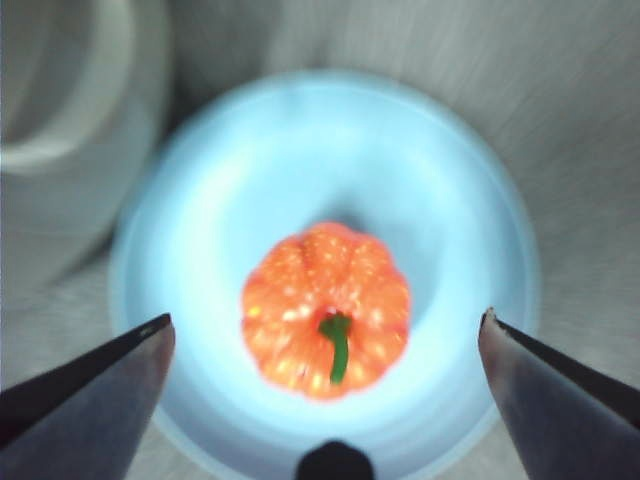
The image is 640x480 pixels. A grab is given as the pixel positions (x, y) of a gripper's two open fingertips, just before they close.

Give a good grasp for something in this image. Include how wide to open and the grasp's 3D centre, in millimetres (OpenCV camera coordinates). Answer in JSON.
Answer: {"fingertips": [[232, 273], [422, 350]], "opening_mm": 90, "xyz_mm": [-1, 32, 198]}

